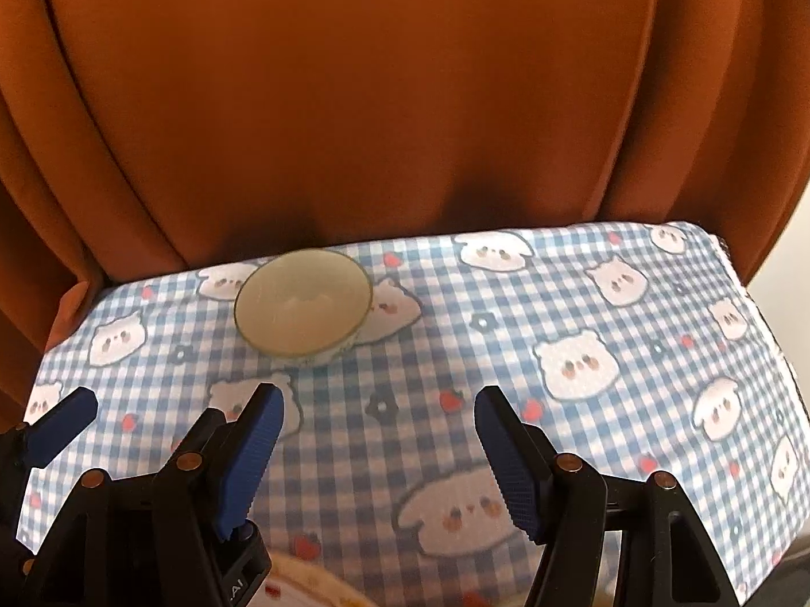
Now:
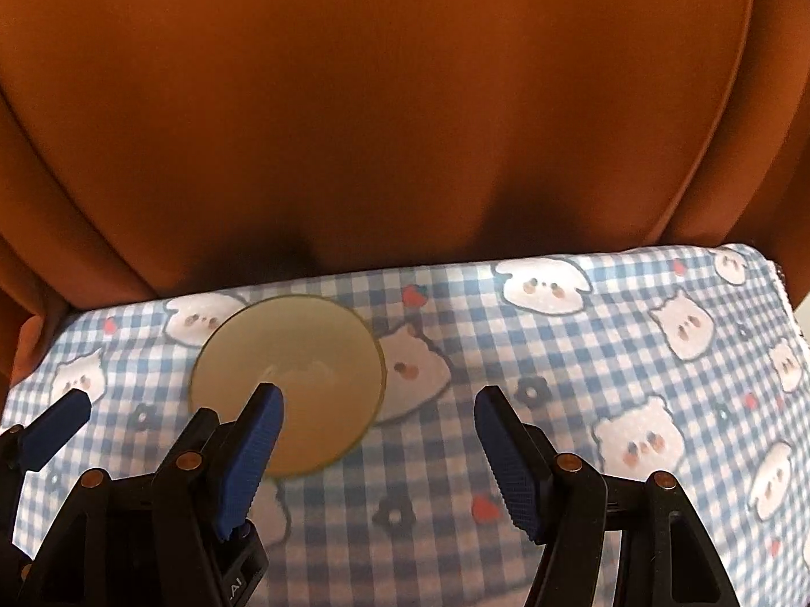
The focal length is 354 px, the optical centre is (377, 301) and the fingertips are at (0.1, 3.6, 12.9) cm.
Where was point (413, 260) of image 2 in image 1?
[392, 233]
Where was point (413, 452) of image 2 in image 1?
[394, 361]
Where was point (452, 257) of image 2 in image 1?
[422, 230]
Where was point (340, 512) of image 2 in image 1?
[341, 405]
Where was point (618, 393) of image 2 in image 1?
[554, 325]
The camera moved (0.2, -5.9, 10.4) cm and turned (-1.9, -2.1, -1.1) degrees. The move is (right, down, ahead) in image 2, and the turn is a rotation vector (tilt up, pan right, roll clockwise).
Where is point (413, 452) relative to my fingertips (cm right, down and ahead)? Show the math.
In image 1: (394, 361)
Lens distortion: too large to triangulate
Depth by eye: about 23.3 cm
Right of the camera: about 2.5 cm
Down from the camera: about 10.7 cm
From the fingertips = (right, down, depth) - fingertips = (2.5, 10.7, 23.3) - (0.1, 3.6, 12.9) = (2.4, 7.1, 10.4) cm
Is that point where the fingertips would close? no
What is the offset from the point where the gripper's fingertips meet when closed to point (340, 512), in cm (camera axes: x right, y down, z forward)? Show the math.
In image 1: (341, 405)
Lens distortion: too large to triangulate
Depth by eye: about 20.8 cm
Right of the camera: about -2.5 cm
Down from the camera: about 14.3 cm
From the fingertips = (right, down, depth) - fingertips = (-2.5, 14.3, 20.8) - (0.1, 3.6, 12.9) = (-2.6, 10.7, 7.9) cm
Is that point where the fingertips would close? no
